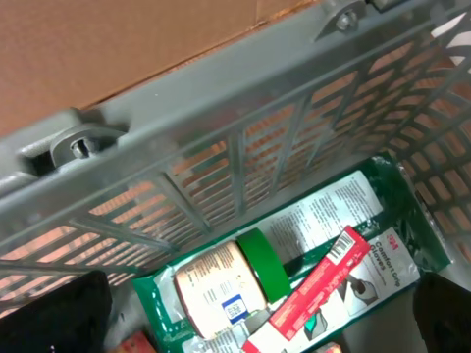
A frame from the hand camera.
1. The jar is on the left or the right of the end effector?
left
2. After going 51 centimetres forward, am I still short of the green packet? (Y/N)
N
3. Is the green packet left or right of the robot hand?
right
4. Robot, how far forward along the gripper's axis is the jar from your fingertips? Report lengths in cm. Round it.
12
